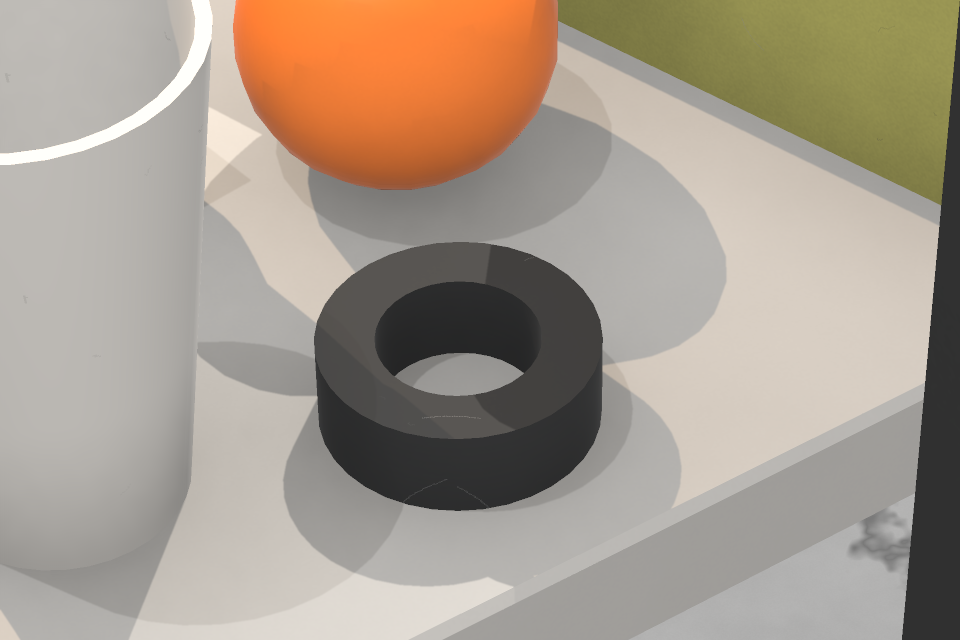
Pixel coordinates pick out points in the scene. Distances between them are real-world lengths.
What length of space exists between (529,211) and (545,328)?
5.9cm

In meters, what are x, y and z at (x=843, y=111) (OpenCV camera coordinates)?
(0.075, -0.043, 0.787)

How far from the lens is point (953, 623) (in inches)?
12.63

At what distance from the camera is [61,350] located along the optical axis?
666mm

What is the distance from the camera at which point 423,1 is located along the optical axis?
0.747 meters

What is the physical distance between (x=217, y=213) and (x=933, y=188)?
147 mm

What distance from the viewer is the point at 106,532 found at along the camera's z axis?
2.317 ft

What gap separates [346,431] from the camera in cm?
72.0

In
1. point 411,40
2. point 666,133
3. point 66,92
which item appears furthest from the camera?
point 666,133

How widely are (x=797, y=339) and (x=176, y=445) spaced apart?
0.130m

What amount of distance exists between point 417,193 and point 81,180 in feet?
0.526

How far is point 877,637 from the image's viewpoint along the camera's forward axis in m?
1.847

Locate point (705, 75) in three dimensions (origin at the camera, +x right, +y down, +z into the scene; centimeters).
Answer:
(4.8, -5.2, 80.8)

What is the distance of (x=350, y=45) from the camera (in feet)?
2.452

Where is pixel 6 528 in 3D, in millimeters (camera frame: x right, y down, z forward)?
(-87, 38, 703)

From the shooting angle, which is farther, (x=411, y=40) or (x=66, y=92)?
(x=411, y=40)

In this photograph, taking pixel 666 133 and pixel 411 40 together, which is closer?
pixel 411 40

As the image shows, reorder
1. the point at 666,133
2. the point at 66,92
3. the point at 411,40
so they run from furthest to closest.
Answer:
the point at 666,133, the point at 411,40, the point at 66,92

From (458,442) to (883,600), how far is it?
1180 millimetres

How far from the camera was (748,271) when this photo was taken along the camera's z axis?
76.9 cm

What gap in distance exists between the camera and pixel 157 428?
696 millimetres

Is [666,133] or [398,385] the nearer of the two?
[398,385]

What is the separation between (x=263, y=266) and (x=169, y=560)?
83mm
